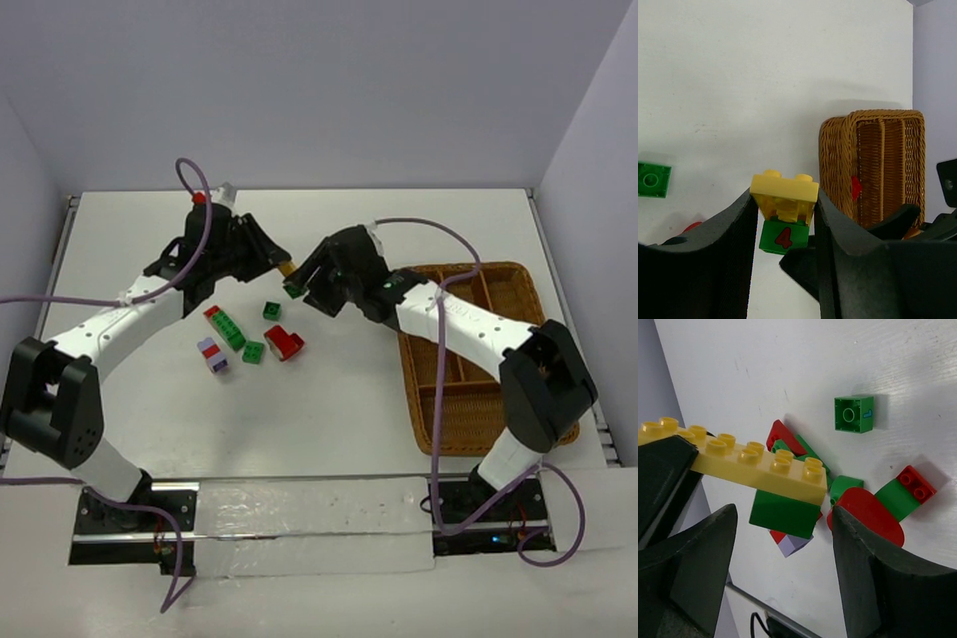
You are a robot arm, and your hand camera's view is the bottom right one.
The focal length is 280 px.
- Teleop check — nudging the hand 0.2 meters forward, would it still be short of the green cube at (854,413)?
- No
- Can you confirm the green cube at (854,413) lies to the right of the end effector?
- Yes
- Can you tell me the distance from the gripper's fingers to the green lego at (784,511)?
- About 1.7 centimeters.
